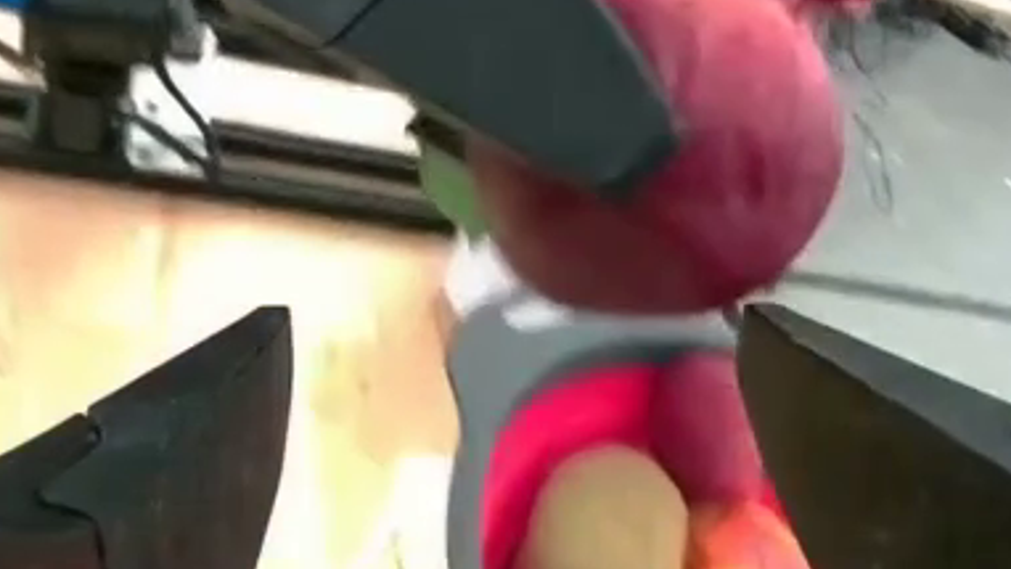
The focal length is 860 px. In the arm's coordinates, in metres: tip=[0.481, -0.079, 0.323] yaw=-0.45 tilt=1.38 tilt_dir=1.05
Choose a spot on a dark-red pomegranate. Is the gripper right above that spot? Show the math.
Dark-red pomegranate: pixel (676, 250)
Where the gripper would land: (514, 338)
Error right in the image ≈ 0.012 m
Error up in the image ≈ -0.003 m
Image right, in the arm's axes = (cos(yaw), sin(yaw)) = (cos(-0.45), sin(-0.45)) = (0.900, -0.435)
Image up, in the arm's axes = (-sin(yaw), cos(yaw)) = (0.435, 0.900)
Move = error right × image right + error up × image up = 0.012 × (0.900, -0.435) + (-0.003) × (0.435, 0.900) = (0.009, -0.008) m
New position = tip + move = (0.481, -0.079) + (0.009, -0.008) = (0.490, -0.087) m
Distance to move = √(0.009² + (-0.008)²) = 0.012 m
Lined up (within 0.02 m)? 0.012 < 0.02, so yes
